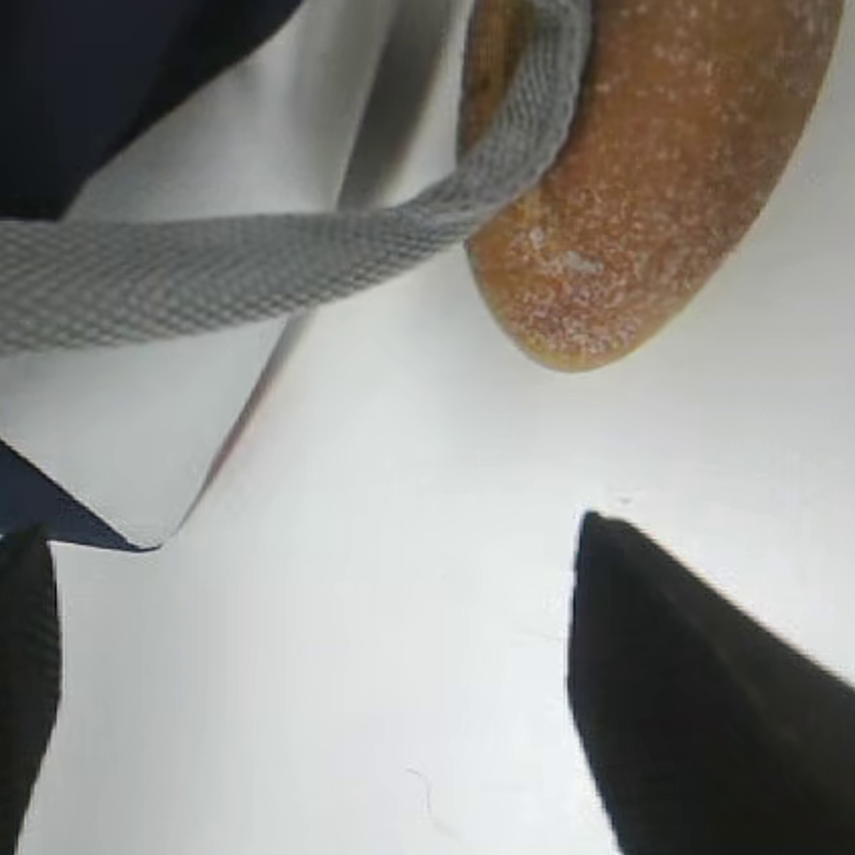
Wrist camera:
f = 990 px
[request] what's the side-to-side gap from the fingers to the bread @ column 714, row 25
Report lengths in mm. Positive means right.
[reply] +72
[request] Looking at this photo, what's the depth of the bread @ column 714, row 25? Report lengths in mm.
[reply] 174
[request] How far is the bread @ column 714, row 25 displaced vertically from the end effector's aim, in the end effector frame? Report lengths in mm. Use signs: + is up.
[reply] +58
